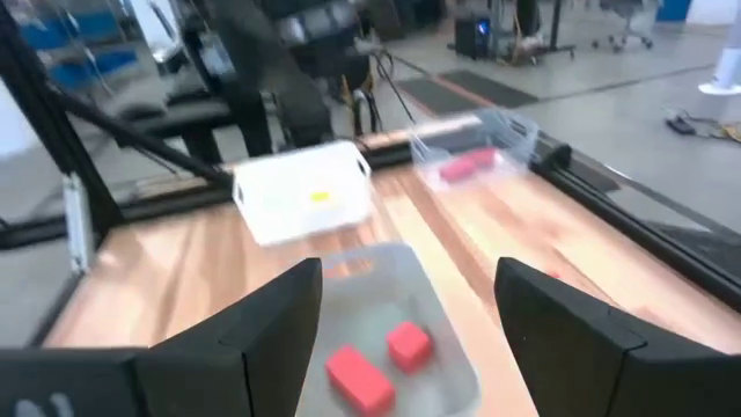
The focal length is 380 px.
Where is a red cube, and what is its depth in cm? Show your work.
Location: (410, 343)
Edge pixels: (396, 329), (423, 365)
Size in the image = sqrt((423 - 396)^2 + (365 - 329)^2) = 45 px
True size: about 4.0 cm
Depth = focal length * true size / size in the image = 380 * 4.0 / 45 = 33.8 cm
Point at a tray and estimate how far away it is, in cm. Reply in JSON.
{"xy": [382, 297], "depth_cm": 42.0}
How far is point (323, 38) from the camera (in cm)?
27.7
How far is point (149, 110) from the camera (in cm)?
94.4
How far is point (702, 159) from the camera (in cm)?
221.7
